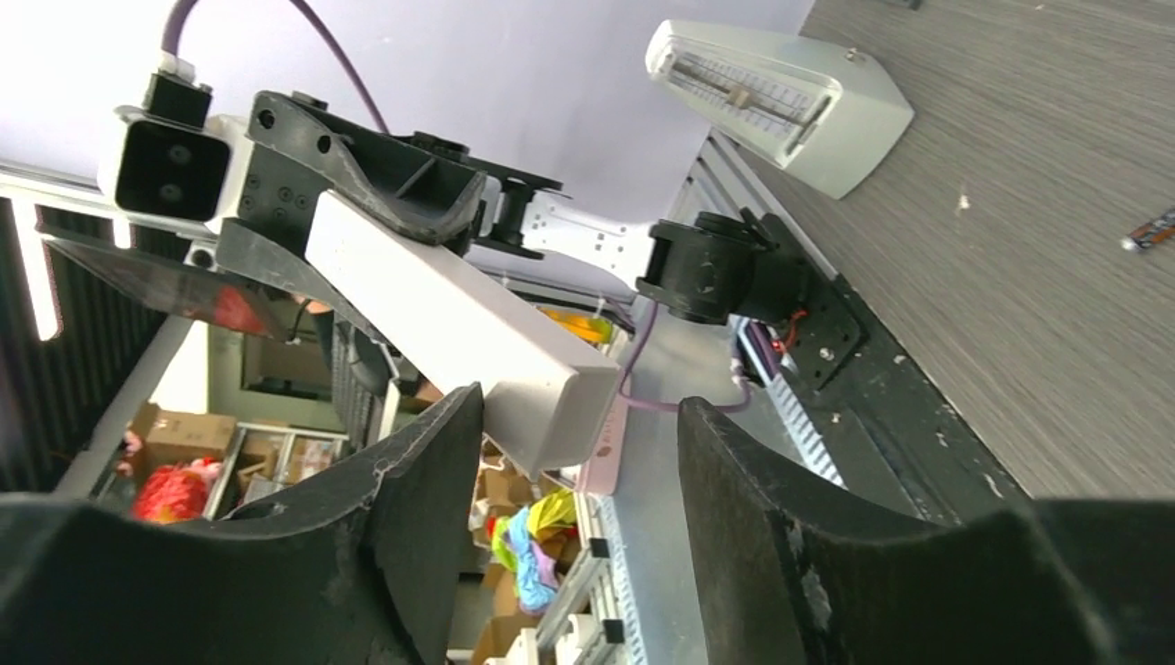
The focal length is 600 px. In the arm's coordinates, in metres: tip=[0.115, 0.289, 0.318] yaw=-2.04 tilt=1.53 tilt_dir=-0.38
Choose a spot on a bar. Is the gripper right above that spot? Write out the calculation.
Bar: pixel (457, 326)
Spot straight below the gripper: (578, 402)
Error right in the image ~ -0.011 m
Error up in the image ~ 0.021 m
Image right, in the arm's axes = (cos(yaw), sin(yaw)) = (cos(-2.04), sin(-2.04)) = (-0.452, -0.892)
Image up, in the arm's axes = (-sin(yaw), cos(yaw)) = (0.892, -0.452)
Move = error right * image right + error up * image up = -0.011 * (-0.452, -0.892) + 0.021 * (0.892, -0.452) = (0.024, 0.000) m
New position = tip + move = (0.115, 0.289) + (0.024, 0.000) = (0.139, 0.289) m
Distance to move = sqrt(0.024**2 + 0.000**2) = 0.024 m
Lined up (within 0.02 m)? 0.024 >= 0.02, so no
